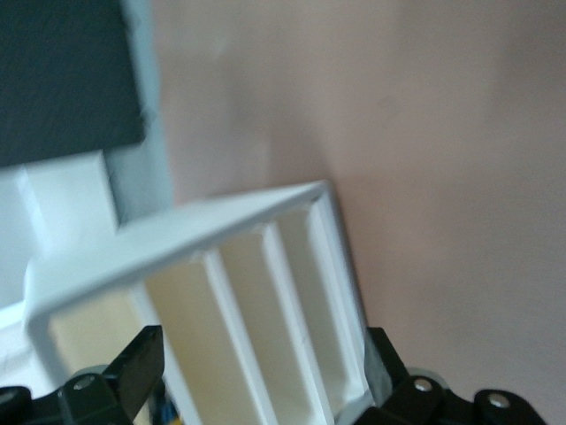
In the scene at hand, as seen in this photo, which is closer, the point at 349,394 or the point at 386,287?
the point at 386,287

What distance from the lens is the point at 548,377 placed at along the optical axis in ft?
0.89

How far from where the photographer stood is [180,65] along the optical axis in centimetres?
56.3

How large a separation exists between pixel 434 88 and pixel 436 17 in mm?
50

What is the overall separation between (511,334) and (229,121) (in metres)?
0.42

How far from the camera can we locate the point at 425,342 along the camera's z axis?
1.161 feet

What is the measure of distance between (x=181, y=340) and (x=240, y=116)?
0.31 m

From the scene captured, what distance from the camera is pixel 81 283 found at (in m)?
0.24

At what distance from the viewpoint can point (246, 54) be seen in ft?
1.41

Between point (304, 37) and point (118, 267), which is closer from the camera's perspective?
point (118, 267)

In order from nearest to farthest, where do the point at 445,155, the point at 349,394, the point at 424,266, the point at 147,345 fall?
the point at 147,345 → the point at 445,155 → the point at 424,266 → the point at 349,394

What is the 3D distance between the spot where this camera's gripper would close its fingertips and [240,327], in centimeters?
16.2

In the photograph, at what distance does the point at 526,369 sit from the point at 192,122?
55.8 cm

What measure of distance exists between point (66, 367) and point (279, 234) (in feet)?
0.71

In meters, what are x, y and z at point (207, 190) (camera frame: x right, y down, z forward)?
(-0.144, -0.047, 0.630)

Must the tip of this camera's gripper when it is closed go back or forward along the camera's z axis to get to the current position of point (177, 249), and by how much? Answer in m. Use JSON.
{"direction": "forward", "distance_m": 0.104}

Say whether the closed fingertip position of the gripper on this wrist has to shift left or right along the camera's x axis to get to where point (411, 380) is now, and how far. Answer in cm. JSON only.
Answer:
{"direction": "right", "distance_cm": 5.0}

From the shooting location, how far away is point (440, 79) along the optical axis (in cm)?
26.5

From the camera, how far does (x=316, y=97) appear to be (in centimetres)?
36.6

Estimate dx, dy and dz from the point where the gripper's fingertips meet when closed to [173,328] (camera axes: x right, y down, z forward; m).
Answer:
(-0.082, 0.030, 0.117)

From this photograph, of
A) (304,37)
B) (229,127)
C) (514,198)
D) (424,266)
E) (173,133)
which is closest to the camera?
(514,198)

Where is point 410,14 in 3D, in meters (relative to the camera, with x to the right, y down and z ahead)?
(0.098, -0.158, 0.267)

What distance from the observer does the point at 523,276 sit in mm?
263

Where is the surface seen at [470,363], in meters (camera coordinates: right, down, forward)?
(0.175, 0.139, 0.321)

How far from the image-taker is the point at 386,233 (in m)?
0.35

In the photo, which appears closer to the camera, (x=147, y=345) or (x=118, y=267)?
(x=147, y=345)
